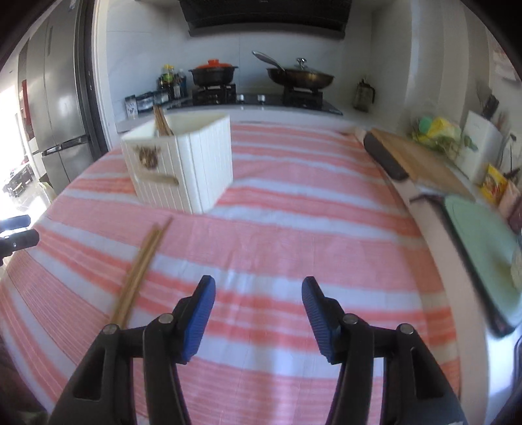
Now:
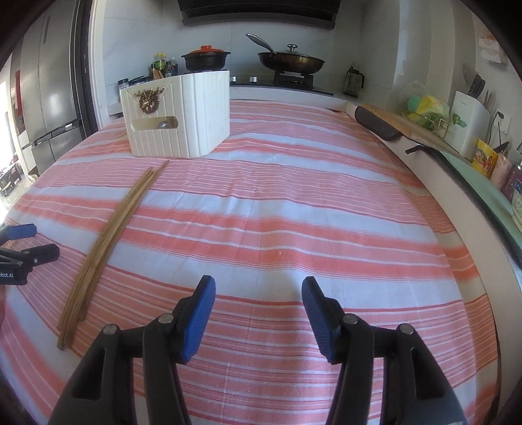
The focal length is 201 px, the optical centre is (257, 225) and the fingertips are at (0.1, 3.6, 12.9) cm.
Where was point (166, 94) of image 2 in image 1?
[164, 155]
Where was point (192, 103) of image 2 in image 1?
[190, 166]
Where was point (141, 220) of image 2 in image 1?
[151, 287]
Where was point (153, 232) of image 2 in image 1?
[162, 302]
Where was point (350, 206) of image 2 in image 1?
[339, 278]
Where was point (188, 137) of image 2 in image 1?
[189, 195]
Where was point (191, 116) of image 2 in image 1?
[191, 177]
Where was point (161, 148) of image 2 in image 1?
[164, 200]
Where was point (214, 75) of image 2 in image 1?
[212, 132]
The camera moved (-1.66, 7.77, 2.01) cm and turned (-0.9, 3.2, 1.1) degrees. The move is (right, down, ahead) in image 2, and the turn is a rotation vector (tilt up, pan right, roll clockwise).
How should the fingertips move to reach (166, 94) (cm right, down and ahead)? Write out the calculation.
Match in image 1: (164, 155)
Lens distortion: too large to triangulate
Depth ≈ 20.1 cm
Right of the camera ≈ -11.9 cm
Down from the camera ≈ -17.1 cm
From the fingertips = (right, down, depth) - fingertips = (-11.9, -17.1, 20.1) - (0.1, 3.6, 12.9) = (-12.0, -20.7, 7.2) cm
Between the fingers? no
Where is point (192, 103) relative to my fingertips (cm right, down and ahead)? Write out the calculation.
Match in image 1: (190, 166)
Lens distortion: too large to triangulate
Depth ≈ 21.2 cm
Right of the camera ≈ -8.3 cm
Down from the camera ≈ -15.7 cm
From the fingertips = (right, down, depth) - fingertips = (-8.3, -15.7, 21.2) - (0.1, 3.6, 12.9) = (-8.4, -19.3, 8.3) cm
Between the fingers? no
